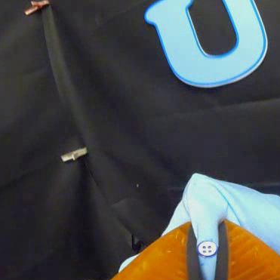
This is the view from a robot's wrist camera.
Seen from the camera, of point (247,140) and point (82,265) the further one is point (82,265).
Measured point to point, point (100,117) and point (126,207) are 45.7 centimetres apart.
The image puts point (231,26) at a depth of 52.1 centimetres.
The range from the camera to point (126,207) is 107.7 centimetres.
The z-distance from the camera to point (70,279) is 91.0 centimetres.
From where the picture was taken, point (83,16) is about 81.8 centimetres away.
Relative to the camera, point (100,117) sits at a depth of 97.3 centimetres.
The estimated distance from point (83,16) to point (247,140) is 77.5 centimetres.
